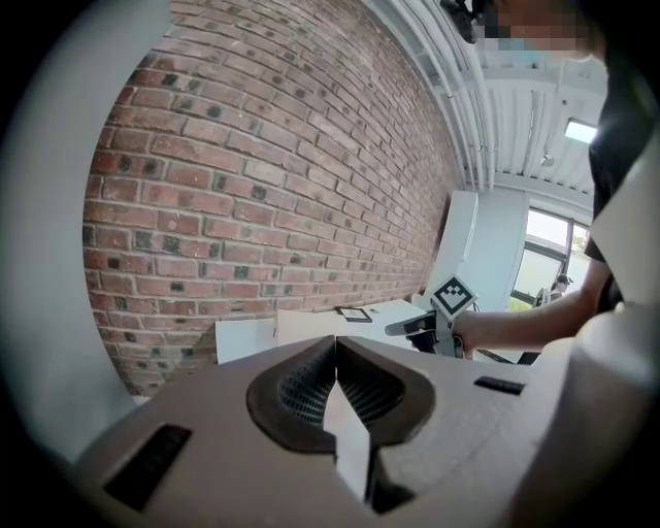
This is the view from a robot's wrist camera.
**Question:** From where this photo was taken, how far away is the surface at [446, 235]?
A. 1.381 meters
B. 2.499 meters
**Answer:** A

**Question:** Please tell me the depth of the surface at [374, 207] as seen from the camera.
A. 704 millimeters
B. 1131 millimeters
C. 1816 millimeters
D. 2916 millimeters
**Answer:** A

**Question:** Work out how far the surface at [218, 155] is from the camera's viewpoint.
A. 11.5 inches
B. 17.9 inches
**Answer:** A

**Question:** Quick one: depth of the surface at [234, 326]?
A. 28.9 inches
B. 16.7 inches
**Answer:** B

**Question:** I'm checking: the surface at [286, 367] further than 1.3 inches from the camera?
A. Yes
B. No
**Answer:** A

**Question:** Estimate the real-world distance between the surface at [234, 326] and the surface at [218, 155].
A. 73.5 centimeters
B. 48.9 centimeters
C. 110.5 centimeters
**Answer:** B

